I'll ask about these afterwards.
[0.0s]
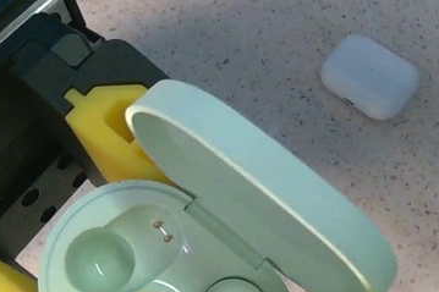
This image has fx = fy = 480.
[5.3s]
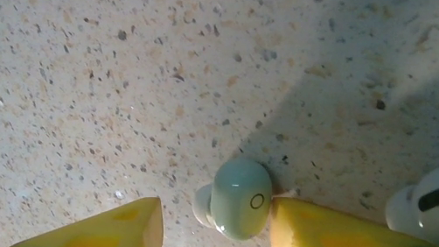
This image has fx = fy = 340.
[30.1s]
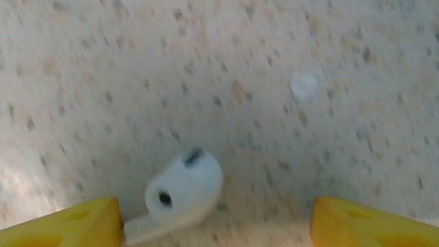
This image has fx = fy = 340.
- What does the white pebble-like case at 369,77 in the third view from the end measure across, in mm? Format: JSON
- {"result_mm": 58}
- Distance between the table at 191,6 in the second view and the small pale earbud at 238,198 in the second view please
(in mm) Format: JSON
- {"result_mm": 51}
